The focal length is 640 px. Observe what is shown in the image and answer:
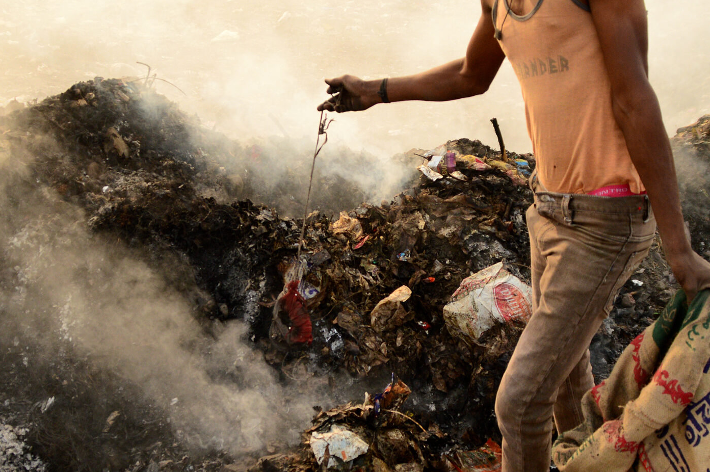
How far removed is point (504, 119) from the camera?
900 cm

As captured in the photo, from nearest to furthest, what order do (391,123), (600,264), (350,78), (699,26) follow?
(600,264) < (350,78) < (391,123) < (699,26)

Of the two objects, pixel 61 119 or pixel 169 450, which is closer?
pixel 169 450

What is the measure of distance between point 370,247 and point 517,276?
2.85 feet

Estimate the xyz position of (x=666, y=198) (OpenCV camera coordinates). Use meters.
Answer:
(0.80, -0.10, 1.63)

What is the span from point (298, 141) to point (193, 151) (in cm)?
102

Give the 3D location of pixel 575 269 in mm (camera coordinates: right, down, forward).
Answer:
(620, 93, 1797)

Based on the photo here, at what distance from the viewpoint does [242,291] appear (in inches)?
137

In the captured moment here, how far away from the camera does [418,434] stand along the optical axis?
2858 mm

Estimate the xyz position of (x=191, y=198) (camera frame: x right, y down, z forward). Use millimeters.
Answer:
(-920, -218, 3606)

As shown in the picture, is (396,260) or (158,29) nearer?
(396,260)

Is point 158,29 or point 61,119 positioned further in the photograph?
point 158,29

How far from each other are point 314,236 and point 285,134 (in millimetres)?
1458

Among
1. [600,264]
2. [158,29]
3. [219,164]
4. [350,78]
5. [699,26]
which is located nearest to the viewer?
[600,264]

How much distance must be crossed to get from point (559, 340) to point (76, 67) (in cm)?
848

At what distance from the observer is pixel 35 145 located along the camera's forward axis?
3.59 metres

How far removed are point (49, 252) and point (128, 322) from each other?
0.55 meters

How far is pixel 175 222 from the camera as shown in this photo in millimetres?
3460

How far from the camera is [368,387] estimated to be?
323cm

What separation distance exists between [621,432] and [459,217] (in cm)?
216

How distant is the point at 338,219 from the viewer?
393 cm

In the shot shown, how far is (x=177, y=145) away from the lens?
14.3ft

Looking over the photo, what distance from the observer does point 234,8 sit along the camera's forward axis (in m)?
11.1
